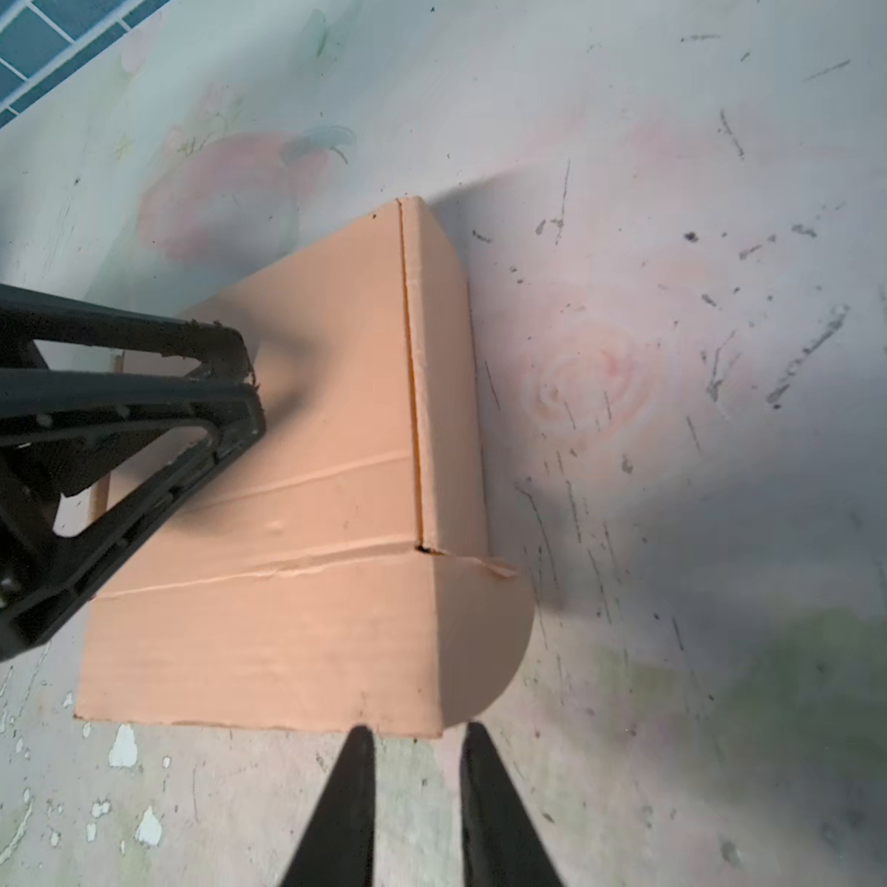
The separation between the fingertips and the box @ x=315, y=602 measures 52 mm.
